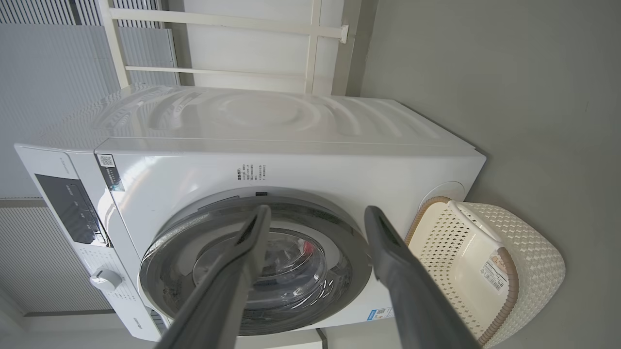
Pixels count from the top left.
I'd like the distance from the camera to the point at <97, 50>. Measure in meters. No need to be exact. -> 0.90 m or so.
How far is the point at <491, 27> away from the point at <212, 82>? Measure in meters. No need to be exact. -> Approximately 1.03 m.
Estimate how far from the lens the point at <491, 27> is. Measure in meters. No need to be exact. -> 0.45 m.
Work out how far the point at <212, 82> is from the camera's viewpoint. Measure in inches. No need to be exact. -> I'd estimate 42 in.
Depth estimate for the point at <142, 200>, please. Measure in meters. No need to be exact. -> Somewhere near 0.39 m.
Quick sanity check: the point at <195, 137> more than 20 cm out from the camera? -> yes
